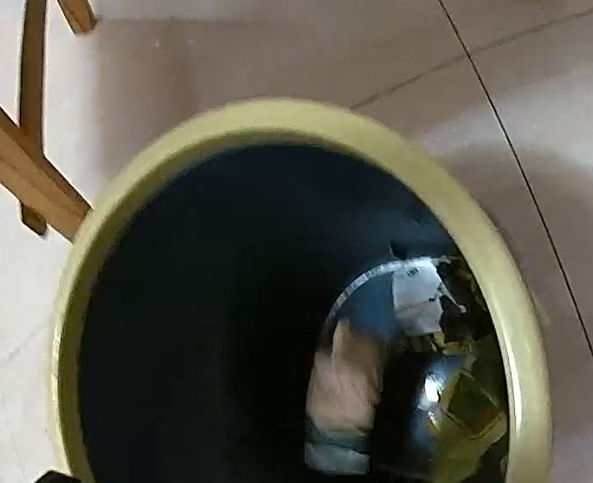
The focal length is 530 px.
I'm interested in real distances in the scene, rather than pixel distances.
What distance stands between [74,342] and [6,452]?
25.19 inches

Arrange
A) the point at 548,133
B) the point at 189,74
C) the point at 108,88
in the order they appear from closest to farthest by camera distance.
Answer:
the point at 548,133, the point at 189,74, the point at 108,88

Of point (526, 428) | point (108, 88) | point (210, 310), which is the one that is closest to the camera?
point (526, 428)

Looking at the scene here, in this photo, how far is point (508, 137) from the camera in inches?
15.20

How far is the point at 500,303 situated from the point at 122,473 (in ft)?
0.706

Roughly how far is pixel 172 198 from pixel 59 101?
58.6 cm

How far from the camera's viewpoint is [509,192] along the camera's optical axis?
1.237 ft

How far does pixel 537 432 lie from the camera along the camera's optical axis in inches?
5.04

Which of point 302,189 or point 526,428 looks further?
point 302,189

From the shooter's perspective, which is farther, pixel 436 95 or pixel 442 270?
pixel 436 95

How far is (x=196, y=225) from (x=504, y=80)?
0.274m

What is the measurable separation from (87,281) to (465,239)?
0.172 meters

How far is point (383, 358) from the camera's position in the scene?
0.324 m

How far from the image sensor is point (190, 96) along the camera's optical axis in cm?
55.7

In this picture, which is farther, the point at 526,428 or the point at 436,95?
the point at 436,95

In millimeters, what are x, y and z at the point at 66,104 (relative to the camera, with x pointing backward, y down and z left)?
(-690, -210, 331)

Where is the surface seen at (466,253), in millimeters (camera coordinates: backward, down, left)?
(-151, 3, -49)

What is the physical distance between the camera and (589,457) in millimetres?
315

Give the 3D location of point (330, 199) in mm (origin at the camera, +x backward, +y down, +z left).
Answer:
(-285, -22, -17)

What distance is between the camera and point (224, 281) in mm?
310

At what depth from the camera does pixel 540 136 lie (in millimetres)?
372

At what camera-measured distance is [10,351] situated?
2.311ft

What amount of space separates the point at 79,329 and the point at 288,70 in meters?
0.337
